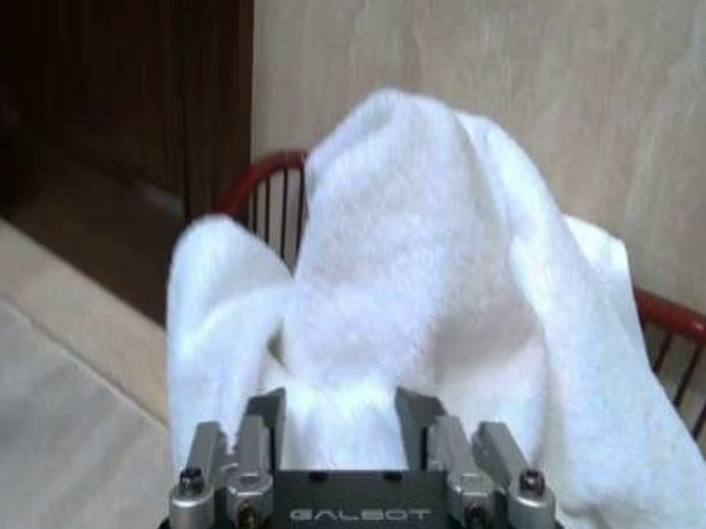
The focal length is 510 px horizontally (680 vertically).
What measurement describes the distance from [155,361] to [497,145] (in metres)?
0.65

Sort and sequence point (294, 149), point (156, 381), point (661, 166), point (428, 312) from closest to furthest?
point (428, 312)
point (661, 166)
point (294, 149)
point (156, 381)

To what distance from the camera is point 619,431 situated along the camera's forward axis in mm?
268

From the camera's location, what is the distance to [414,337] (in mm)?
241

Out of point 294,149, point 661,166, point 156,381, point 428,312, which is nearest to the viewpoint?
point 428,312

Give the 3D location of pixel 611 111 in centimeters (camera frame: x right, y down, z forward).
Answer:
(16.9, -7.6, 34.0)

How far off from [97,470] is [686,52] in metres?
0.71

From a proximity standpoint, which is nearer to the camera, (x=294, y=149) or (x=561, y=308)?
(x=561, y=308)

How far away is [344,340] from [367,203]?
0.05 m

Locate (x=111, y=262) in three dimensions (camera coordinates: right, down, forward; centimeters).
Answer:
(-42.7, -0.2, 85.9)

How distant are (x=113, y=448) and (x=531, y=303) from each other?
618mm

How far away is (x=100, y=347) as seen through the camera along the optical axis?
79.8 centimetres

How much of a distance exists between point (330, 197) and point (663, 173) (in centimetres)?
23.0

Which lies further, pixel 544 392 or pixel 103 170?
pixel 103 170

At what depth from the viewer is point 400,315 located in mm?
244

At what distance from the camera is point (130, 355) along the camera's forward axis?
0.79 meters

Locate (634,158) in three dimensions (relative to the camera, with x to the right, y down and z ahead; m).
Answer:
(0.185, -0.053, 0.342)

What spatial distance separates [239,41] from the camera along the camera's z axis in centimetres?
44.2

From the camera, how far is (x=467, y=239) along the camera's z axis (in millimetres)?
247

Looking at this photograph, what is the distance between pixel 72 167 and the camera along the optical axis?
2.720 ft

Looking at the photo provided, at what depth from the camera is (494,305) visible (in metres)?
0.26

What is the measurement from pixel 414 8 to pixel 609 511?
27.7 centimetres

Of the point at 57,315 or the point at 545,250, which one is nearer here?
the point at 545,250
